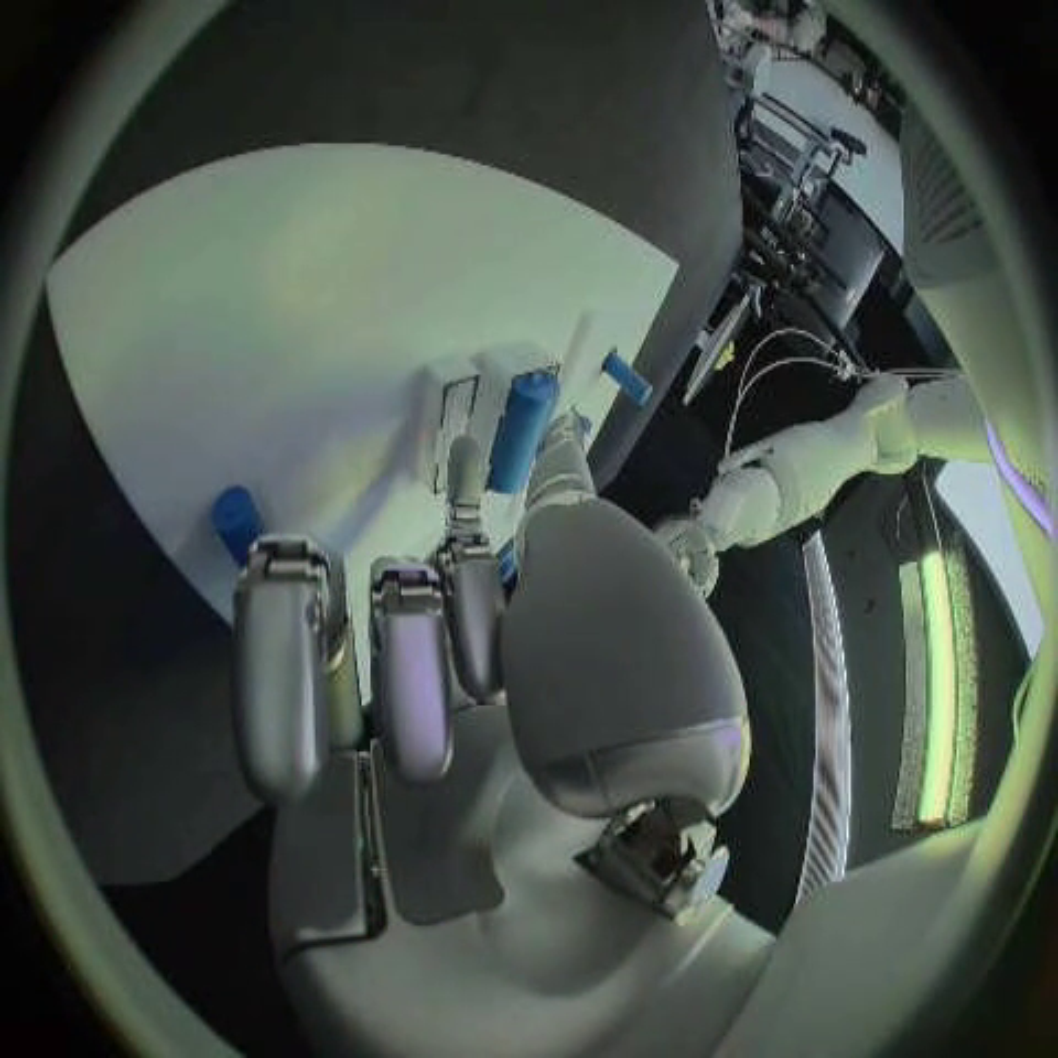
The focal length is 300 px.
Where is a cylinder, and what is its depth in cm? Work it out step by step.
Position in the image: (521, 430)
Opposite edges: (501, 422), (541, 435)
Apparent span = √((541 - 501)² + (435 - 422)²) = 42 px
Actual span ≈ 2.1 cm
Depth = focal length · actual span / apparent span = 300 · 2.1 / 42 = 15.0 cm
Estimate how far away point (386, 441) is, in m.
0.121
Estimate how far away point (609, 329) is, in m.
0.206
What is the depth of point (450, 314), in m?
0.105
